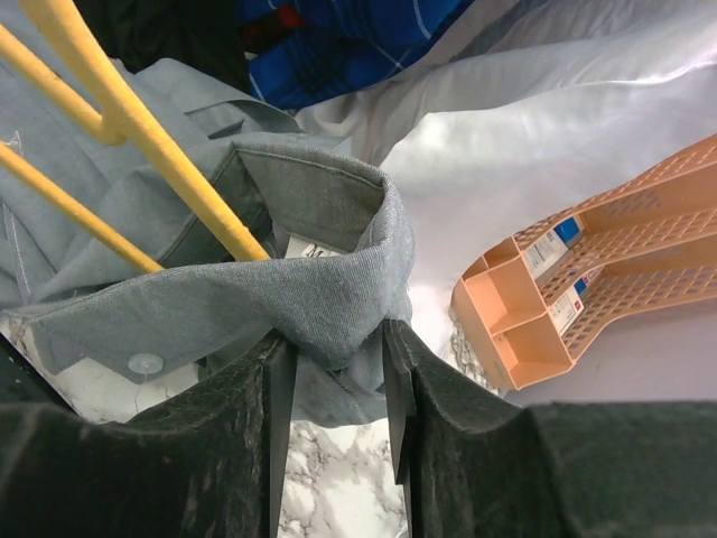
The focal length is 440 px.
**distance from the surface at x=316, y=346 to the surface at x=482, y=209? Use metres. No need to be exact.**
approx 0.25 metres

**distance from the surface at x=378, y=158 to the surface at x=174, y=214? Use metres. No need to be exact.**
approx 0.21 metres

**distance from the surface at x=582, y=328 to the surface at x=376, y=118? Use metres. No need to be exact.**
approx 0.42 metres

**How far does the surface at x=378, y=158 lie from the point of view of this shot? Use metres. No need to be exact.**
The surface at x=378, y=158 sits about 0.42 metres away.

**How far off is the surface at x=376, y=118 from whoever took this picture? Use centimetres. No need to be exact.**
Maybe 45 centimetres.

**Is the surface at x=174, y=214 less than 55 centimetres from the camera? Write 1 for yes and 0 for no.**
1

